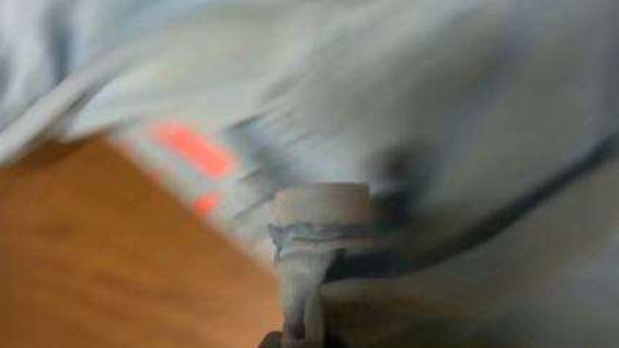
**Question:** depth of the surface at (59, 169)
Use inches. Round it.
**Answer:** 9 inches

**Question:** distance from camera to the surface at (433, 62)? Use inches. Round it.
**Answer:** 5 inches

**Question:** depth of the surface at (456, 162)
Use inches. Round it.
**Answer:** 6 inches

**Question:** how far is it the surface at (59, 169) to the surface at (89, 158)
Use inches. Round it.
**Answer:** 1 inch

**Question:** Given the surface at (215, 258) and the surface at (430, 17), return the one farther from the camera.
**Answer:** The surface at (215, 258)

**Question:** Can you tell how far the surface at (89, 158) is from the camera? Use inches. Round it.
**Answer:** 9 inches

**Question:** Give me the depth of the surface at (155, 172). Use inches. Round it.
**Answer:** 8 inches

